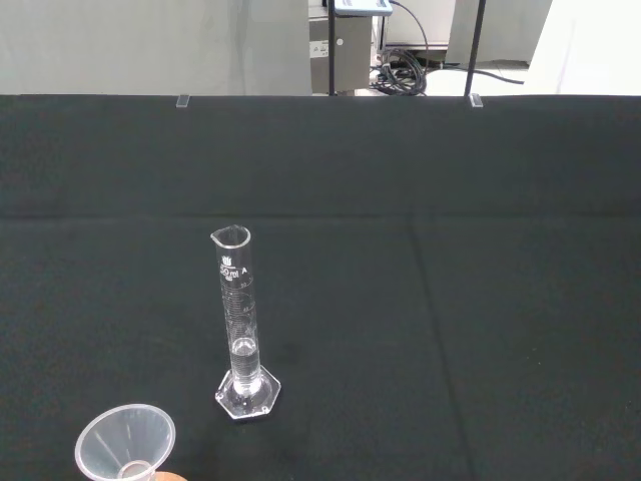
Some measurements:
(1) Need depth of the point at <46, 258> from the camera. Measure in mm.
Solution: 729
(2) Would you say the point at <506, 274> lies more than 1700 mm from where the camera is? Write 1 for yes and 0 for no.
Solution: 0
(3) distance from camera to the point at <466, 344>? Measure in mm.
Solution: 643
